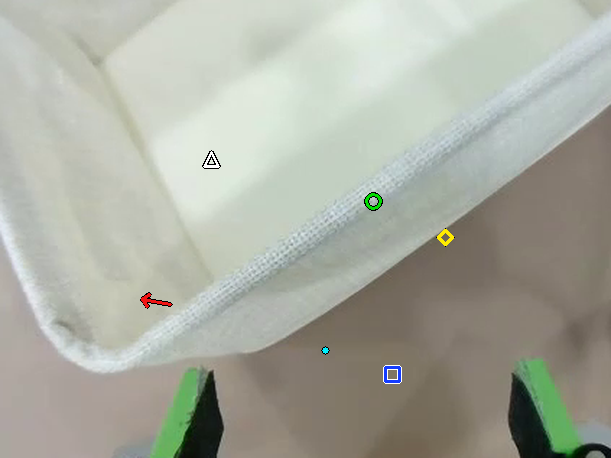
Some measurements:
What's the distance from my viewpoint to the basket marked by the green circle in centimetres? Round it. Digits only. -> 13
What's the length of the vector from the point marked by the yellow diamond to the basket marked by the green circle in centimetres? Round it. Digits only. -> 14
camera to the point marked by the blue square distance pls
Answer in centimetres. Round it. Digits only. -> 26
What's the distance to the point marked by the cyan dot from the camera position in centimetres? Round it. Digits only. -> 27
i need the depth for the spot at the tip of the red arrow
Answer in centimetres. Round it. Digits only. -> 21
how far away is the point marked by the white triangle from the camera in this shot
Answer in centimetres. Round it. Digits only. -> 29
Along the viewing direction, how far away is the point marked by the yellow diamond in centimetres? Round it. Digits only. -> 26
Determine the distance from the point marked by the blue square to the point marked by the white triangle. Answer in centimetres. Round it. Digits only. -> 15
